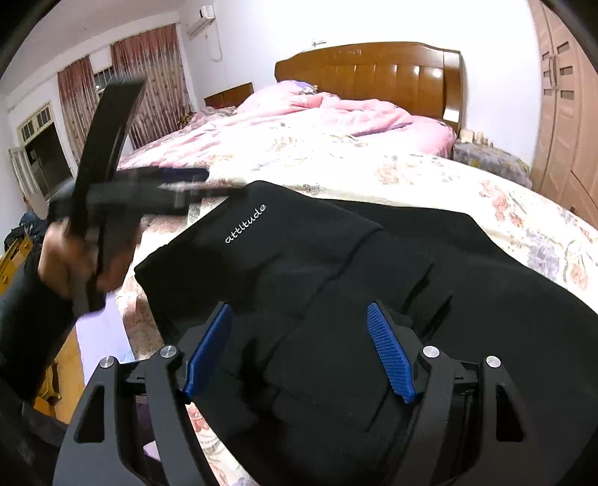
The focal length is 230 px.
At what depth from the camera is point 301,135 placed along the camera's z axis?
62.1cm

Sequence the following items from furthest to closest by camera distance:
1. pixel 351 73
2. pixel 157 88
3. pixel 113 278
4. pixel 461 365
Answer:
pixel 157 88, pixel 351 73, pixel 113 278, pixel 461 365

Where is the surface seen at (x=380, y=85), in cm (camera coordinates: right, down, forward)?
(57.8, -117.8, 129.0)

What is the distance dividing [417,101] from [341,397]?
5.612ft

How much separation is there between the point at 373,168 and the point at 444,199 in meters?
0.145

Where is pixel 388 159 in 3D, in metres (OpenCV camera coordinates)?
(0.170, -0.172, 0.403)

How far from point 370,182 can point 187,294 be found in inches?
11.92

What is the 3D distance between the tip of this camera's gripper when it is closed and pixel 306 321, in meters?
0.022

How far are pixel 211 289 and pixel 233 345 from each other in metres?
0.066

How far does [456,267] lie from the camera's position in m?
0.172

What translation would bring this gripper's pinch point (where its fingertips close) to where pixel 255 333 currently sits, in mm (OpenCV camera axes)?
(-33, 23, 22)

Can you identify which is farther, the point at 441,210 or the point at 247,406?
the point at 441,210

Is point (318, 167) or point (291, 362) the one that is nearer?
point (291, 362)

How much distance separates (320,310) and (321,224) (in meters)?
0.085

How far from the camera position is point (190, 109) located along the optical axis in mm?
3460

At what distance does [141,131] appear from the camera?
2.893 meters

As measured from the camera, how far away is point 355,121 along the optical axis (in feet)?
3.150

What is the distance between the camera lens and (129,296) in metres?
0.241

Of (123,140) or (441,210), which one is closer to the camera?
(123,140)

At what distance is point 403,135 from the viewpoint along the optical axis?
35.60 inches

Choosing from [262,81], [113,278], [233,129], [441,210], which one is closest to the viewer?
[113,278]

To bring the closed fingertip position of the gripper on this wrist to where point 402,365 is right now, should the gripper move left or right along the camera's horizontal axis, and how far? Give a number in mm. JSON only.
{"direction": "right", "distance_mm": 35}

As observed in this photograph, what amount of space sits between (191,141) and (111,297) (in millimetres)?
1037

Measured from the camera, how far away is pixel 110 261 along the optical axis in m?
0.143

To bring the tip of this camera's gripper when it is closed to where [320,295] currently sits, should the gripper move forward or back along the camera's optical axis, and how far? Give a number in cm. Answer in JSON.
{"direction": "forward", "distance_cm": 2.9}

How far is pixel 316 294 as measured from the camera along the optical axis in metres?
0.160

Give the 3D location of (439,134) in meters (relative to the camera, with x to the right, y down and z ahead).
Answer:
(0.744, -0.612, 0.962)
